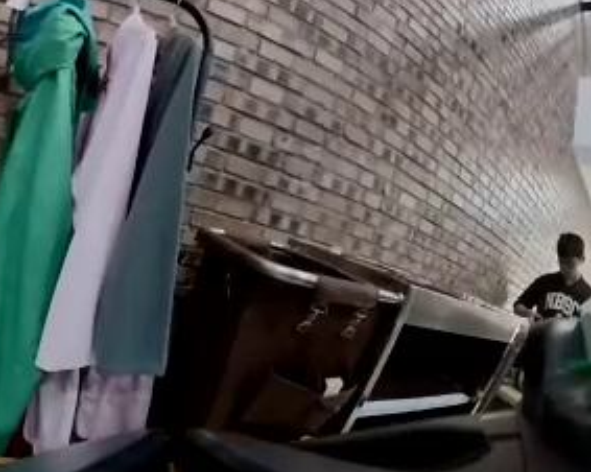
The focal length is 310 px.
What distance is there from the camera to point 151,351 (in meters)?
0.397

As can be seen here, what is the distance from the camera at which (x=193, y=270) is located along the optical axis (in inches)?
36.07

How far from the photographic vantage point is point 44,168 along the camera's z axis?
319mm

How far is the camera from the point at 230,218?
37.60 inches

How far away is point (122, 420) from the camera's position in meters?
0.495

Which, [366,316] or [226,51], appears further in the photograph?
[226,51]

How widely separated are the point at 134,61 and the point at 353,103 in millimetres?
886

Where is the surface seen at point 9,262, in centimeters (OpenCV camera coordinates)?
(-37.1, 2.3, 30.0)

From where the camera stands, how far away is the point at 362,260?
130.0 cm

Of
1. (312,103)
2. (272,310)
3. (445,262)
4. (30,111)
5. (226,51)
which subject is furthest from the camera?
(445,262)

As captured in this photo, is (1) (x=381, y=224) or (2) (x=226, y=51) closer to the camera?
(2) (x=226, y=51)

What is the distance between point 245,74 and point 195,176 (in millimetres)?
337

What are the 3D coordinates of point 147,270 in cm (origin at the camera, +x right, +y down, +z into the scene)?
(-19.6, 4.4, 38.8)

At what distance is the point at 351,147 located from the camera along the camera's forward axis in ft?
3.782

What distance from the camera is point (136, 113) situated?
37.8 centimetres

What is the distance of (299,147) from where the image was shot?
1.039 m

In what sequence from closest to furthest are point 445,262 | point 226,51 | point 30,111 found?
point 30,111, point 226,51, point 445,262

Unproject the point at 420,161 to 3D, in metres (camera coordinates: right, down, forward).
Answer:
(0.524, -0.307, 1.367)

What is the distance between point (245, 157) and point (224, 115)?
0.136 metres

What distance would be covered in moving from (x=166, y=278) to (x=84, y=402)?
377 millimetres

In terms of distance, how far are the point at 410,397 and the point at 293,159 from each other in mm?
784

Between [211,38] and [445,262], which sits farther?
[445,262]

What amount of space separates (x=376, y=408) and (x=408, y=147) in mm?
977
